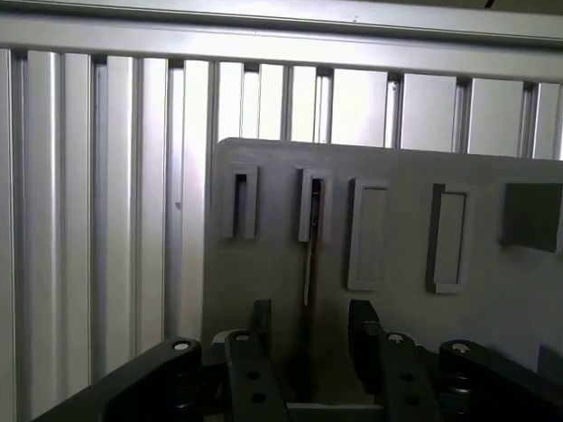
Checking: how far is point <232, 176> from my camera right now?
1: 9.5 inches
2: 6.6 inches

2

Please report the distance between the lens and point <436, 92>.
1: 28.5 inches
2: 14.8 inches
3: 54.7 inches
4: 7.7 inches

4

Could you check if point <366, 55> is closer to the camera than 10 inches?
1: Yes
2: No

1

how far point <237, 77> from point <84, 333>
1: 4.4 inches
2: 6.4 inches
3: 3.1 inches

2

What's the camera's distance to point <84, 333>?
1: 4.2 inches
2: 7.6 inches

2

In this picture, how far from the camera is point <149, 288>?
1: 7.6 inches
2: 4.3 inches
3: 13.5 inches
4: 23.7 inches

1

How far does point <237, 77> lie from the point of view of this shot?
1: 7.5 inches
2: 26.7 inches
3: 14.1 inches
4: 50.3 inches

1

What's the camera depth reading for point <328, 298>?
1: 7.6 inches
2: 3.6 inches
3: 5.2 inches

1

